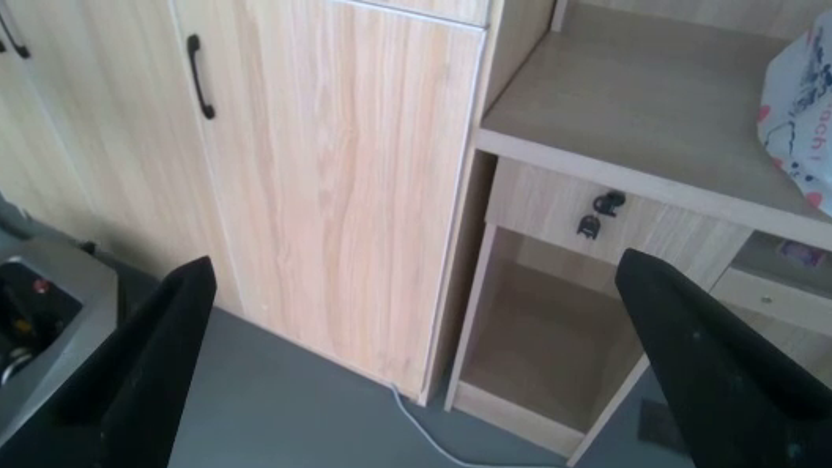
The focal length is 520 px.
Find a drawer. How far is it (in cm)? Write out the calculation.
Pixel: (542, 199)
Opposite edges: (491, 191), (729, 260)
Size in pixels = sqrt((729 - 491)**2 + (260 - 191)**2) = 248 px
Actual size ~ 28.4 cm
Depth = focal length * actual size / size in pixels = 520 * 28.4 / 248 = 59.5 cm
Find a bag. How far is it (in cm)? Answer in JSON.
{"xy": [815, 96], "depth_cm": 51.8}
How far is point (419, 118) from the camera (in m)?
0.634
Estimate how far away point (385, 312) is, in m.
0.913
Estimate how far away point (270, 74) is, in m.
0.689
